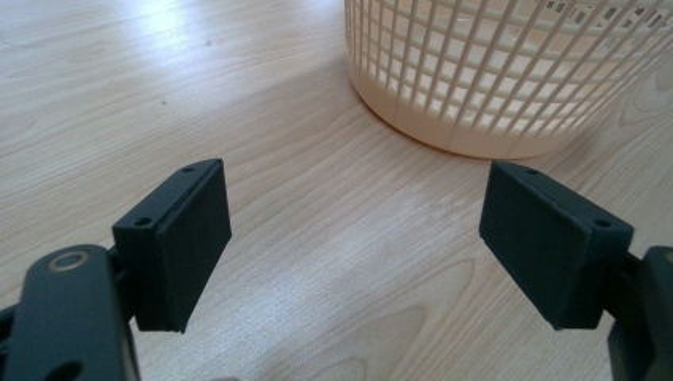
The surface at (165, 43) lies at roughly 28.3 cm from the camera.
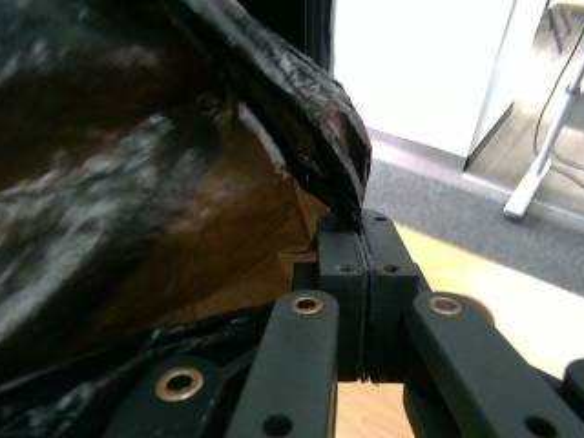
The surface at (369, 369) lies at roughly 8.1 cm from the camera.
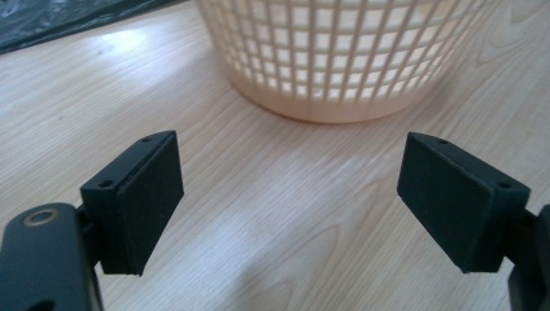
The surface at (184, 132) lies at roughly 20.4 cm from the camera.
